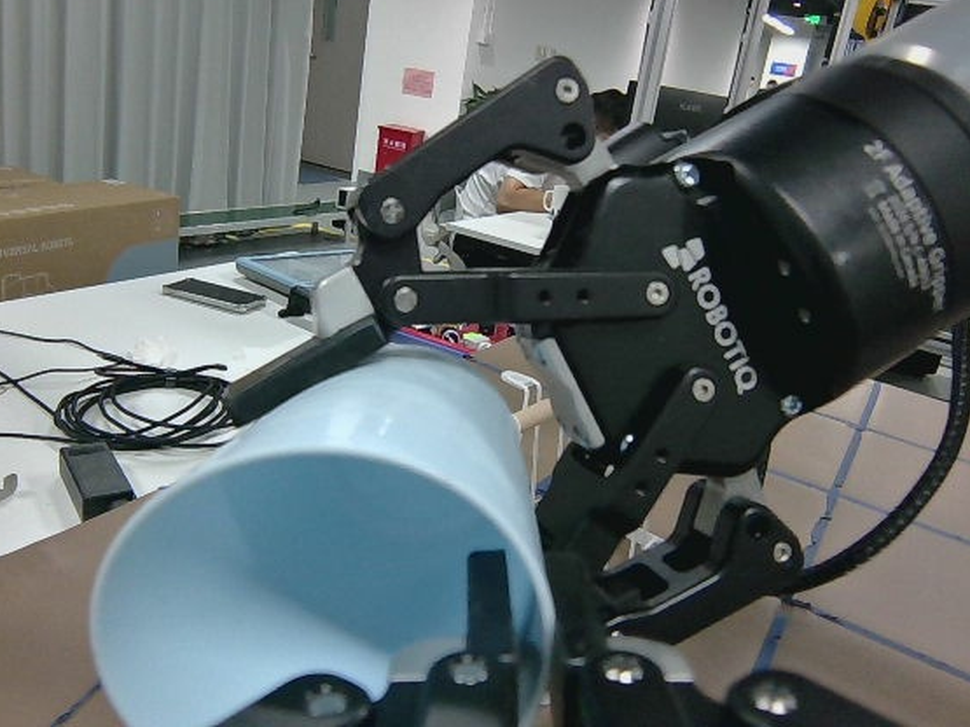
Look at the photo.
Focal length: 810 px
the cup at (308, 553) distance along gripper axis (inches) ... 1.0
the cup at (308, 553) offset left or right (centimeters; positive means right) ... -5.1
